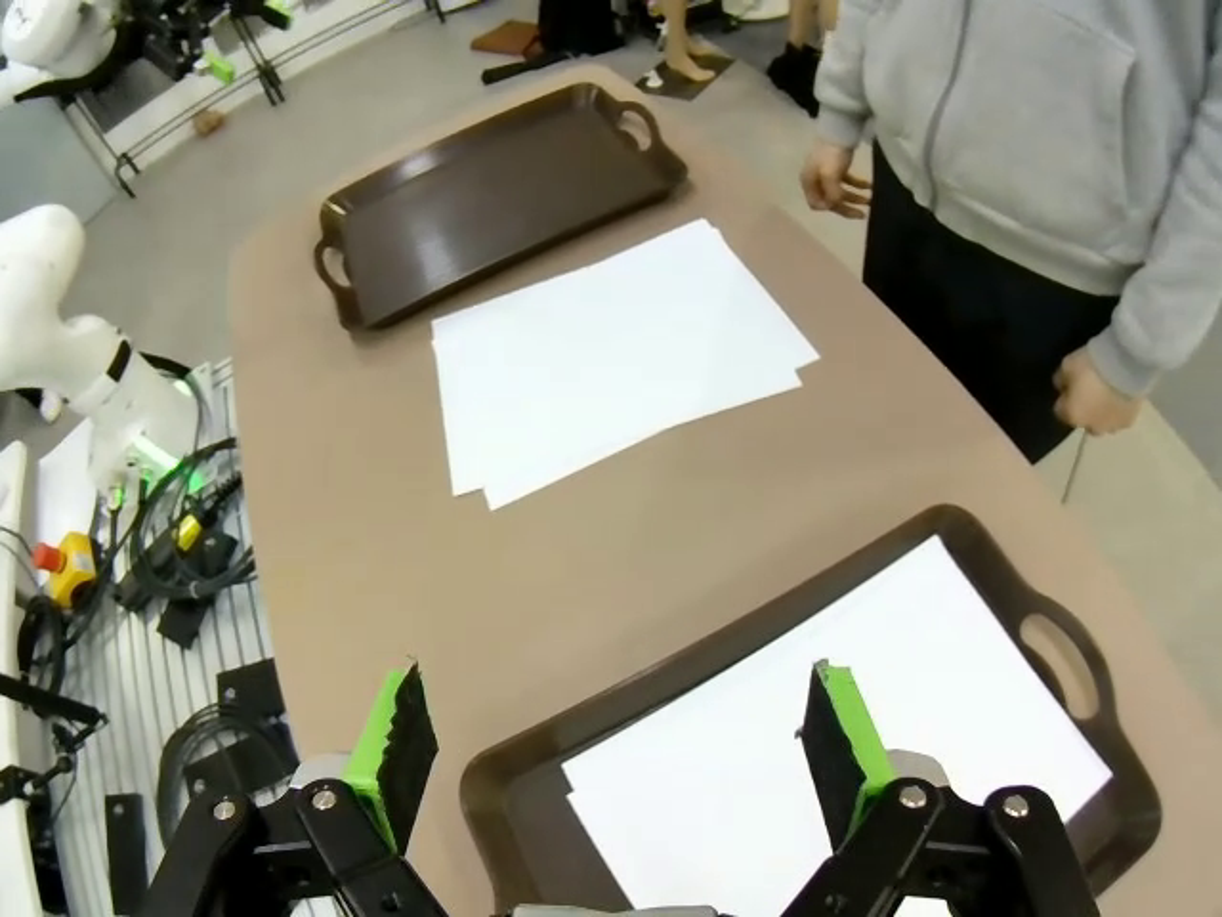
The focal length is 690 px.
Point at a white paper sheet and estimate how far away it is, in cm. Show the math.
Position in the image: (575, 367)
Endpoints: (445, 422), (767, 293)
Size in the image = √((767 - 445)² + (422 - 293)²) = 347 px
Real size ≈ 31.1 cm
Distance from the camera = focal length · real size / size in the image = 690 · 31.1 / 347 = 61.8 cm
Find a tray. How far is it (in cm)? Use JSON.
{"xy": [569, 161], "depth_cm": 74.8}
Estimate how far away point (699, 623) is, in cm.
46.5
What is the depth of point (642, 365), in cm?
58.3
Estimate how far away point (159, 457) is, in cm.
77.6
